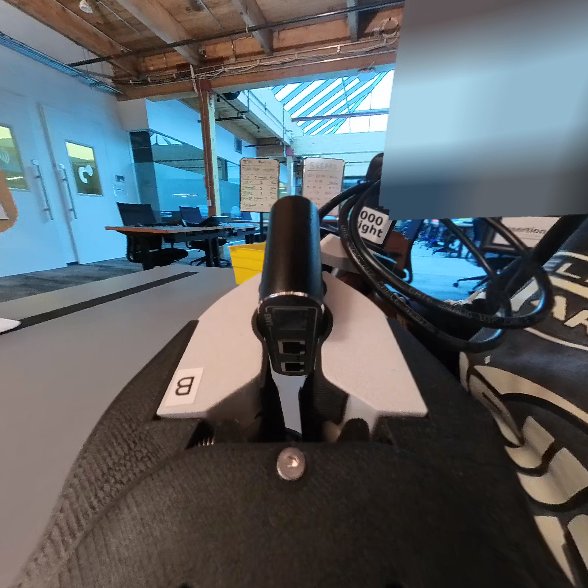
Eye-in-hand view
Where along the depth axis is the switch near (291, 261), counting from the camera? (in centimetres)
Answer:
8.4 cm
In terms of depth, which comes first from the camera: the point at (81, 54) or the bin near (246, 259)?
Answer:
the bin near (246, 259)
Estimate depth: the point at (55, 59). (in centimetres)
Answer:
347.6 cm
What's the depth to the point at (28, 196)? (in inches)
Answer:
141.5 in
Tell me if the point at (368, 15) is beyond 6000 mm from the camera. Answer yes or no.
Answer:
no
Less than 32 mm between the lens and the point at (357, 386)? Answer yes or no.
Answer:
no
